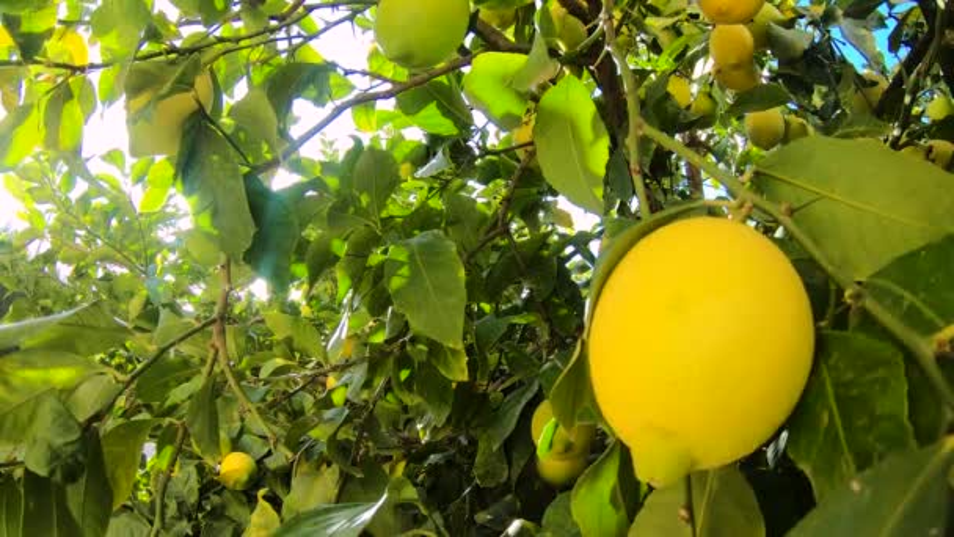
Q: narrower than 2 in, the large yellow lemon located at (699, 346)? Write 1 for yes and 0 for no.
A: 0
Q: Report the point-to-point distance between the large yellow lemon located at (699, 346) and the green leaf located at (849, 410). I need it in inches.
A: It comes to 2 in.
